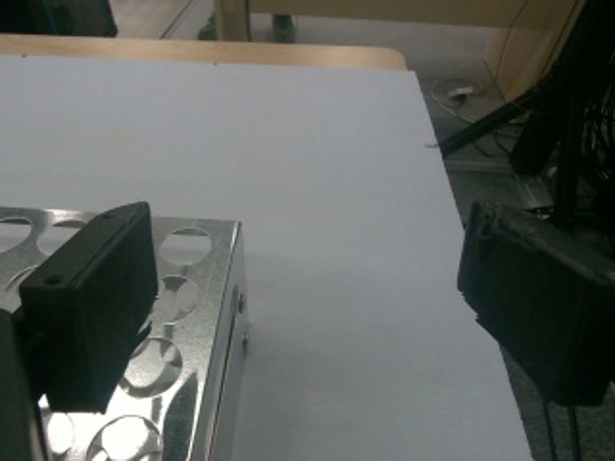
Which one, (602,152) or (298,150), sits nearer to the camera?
(298,150)

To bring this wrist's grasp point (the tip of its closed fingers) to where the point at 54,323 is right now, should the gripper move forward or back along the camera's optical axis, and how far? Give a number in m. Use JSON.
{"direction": "back", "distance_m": 0.047}

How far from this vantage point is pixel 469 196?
1.410m

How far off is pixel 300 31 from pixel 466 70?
853 mm

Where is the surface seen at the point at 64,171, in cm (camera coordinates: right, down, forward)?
(-17.6, -4.2, 28.9)

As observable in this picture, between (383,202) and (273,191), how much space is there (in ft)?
0.245

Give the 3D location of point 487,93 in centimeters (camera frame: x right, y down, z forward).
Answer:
(77.4, -59.5, 186.1)

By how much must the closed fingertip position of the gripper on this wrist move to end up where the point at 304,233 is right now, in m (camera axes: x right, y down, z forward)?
(-0.003, -0.007, 0.149)

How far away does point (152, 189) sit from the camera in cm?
28.2

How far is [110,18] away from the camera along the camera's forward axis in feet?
6.163

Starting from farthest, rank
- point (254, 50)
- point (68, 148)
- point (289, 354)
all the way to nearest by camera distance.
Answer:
point (254, 50) → point (68, 148) → point (289, 354)

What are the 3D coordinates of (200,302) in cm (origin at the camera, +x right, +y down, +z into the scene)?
(-3.5, 2.4, 13.4)

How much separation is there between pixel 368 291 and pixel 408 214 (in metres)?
0.071

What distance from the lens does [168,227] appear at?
0.517 feet

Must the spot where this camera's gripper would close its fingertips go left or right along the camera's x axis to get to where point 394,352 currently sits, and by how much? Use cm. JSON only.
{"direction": "right", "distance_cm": 4.2}

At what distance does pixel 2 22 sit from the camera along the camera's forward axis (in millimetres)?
1262

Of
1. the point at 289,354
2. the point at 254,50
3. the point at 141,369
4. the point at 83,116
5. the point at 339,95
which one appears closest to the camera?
the point at 141,369

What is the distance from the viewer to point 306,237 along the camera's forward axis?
259 mm

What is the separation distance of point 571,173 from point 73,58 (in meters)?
1.313

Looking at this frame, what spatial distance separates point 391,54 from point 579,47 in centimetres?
92.2

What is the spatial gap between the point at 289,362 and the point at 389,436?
55mm

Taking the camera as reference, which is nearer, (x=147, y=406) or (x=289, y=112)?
(x=147, y=406)

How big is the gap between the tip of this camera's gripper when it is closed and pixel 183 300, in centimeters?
5.0

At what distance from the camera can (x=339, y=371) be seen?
0.658 feet

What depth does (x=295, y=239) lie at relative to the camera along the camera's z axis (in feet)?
0.846

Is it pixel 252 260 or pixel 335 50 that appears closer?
pixel 252 260

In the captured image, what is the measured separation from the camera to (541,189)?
1447 millimetres
